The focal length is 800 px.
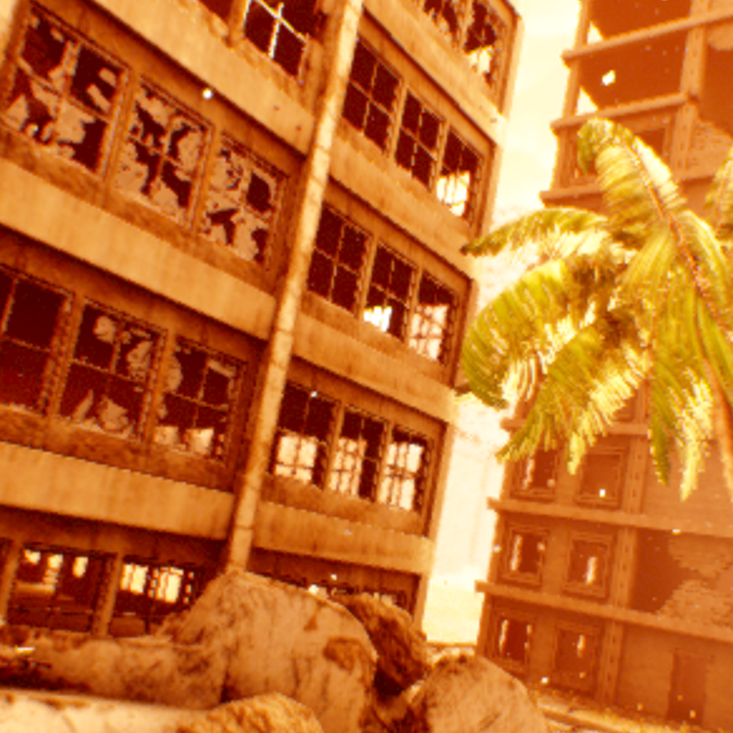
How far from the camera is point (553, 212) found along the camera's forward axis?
1409 centimetres

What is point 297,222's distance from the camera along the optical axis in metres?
12.6

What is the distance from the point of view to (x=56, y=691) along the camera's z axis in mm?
5490

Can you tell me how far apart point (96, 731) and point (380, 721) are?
4.15 meters

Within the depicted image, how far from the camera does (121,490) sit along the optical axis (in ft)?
33.5

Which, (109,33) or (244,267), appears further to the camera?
(244,267)

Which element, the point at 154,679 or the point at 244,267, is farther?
the point at 244,267

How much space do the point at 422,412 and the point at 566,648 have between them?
22.7 meters

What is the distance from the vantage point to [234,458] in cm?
1181

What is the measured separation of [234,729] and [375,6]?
1281 centimetres

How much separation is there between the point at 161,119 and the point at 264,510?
6.31 meters

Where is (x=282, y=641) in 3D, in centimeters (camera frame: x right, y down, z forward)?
(-64, 213, 604)

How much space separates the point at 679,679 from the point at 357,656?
105ft

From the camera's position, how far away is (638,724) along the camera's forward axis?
23.4 metres

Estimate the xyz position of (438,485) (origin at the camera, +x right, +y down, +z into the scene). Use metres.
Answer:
(1.42, 2.40, 15.60)

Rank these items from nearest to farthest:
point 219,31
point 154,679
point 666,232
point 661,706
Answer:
point 154,679, point 666,232, point 219,31, point 661,706

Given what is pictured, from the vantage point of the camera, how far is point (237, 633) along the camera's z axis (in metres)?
5.90

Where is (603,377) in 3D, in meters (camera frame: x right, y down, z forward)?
(3.86, 0.23, 12.91)

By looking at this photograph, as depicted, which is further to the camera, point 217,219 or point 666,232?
point 217,219

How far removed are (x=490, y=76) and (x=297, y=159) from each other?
6989 millimetres

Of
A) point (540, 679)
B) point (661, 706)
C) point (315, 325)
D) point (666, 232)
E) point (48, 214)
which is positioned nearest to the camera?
point (48, 214)

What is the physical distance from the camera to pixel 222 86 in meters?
11.6

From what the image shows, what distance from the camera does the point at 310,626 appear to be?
20.2ft
